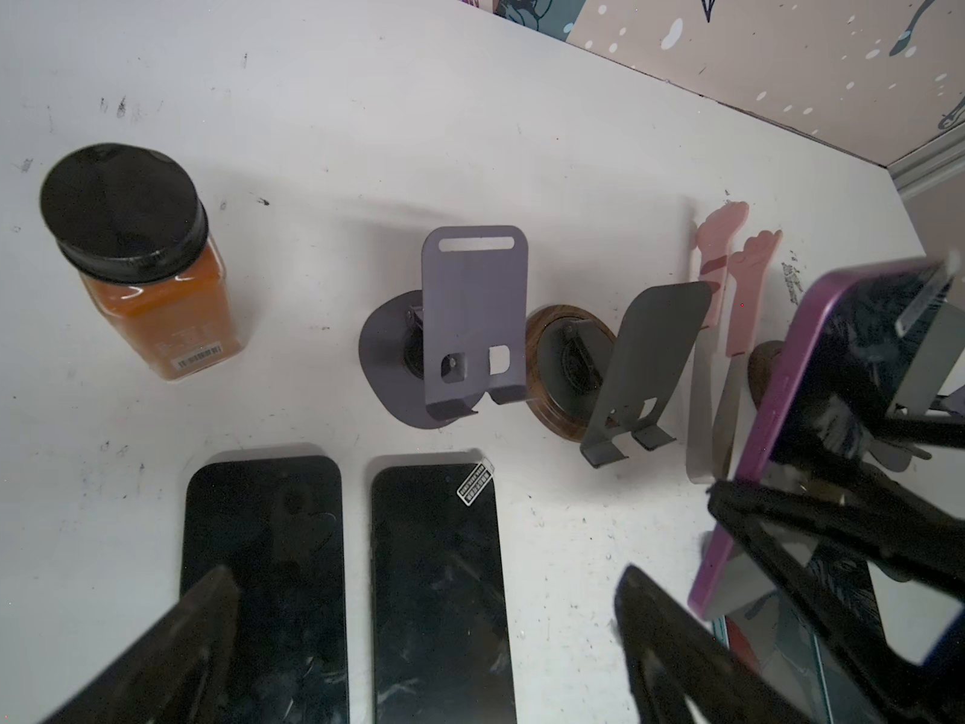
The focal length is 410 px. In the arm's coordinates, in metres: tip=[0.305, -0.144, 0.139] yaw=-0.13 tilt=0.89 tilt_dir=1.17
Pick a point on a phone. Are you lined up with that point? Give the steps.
Phone: pixel (865, 312)
Where the gripper would land if lowered vertically: (341, 555)
Gap right in the image ~ 0.136 m
Gap up in the image ~ 0.070 m
Image right, in the arm's axes = (cos(yaw), sin(yaw)) = (cos(-0.13), sin(-0.13)) = (0.992, -0.130)
Image up, in the arm's axes = (-sin(yaw), cos(yaw)) = (0.130, 0.992)
Move = gap right * image right + gap up * image up = 0.136 * (0.992, -0.130) + 0.070 * (0.130, 0.992) = (0.144, 0.052) m
Goal = tip + move = (0.305, -0.144) + (0.144, 0.052) = (0.449, -0.092) m
Distance to move = sqrt(0.144**2 + 0.052**2) = 0.153 m
Lined up (within 0.02 m)? 0.153 >= 0.02, so no
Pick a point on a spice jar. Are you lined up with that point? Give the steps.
Spice jar: pixel (121, 207)
Where the gripper would land if lowered vertically: (341, 555)
Gap right in the image ~ -0.088 m
Gap up in the image ~ 0.098 m
Image right, in the arm's axes = (cos(yaw), sin(yaw)) = (cos(-0.13), sin(-0.13)) = (0.992, -0.130)
Image up, in the arm's axes = (-sin(yaw), cos(yaw)) = (0.130, 0.992)
Move = gap right * image right + gap up * image up = -0.088 * (0.992, -0.130) + 0.098 * (0.130, 0.992) = (-0.075, 0.109) m
Goal = tip + move = (0.305, -0.144) + (-0.075, 0.109) = (0.230, -0.035) m
Distance to move = sqrt((-0.075)**2 + 0.109**2) = 0.132 m
Lined up (within 0.02 m)? 0.132 >= 0.02, so no
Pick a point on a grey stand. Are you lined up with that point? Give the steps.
Grey stand: pixel (431, 333)
Where the gripper would land if lowered vertically: (341, 555)
Gap right in the image ~ 0.026 m
Gap up in the image ~ 0.091 m
Image right, in the arm's axes = (cos(yaw), sin(yaw)) = (cos(-0.13), sin(-0.13)) = (0.992, -0.130)
Image up, in the arm's axes = (-sin(yaw), cos(yaw)) = (0.130, 0.992)
Move = gap right * image right + gap up * image up = 0.026 * (0.992, -0.130) + 0.091 * (0.130, 0.992) = (0.038, 0.087) m
Goal = tip + move = (0.305, -0.144) + (0.038, 0.087) = (0.343, -0.057) m
Distance to move = sqrt(0.038**2 + 0.087**2) = 0.095 m
Lined up (within 0.02 m)? 0.095 >= 0.02, so no
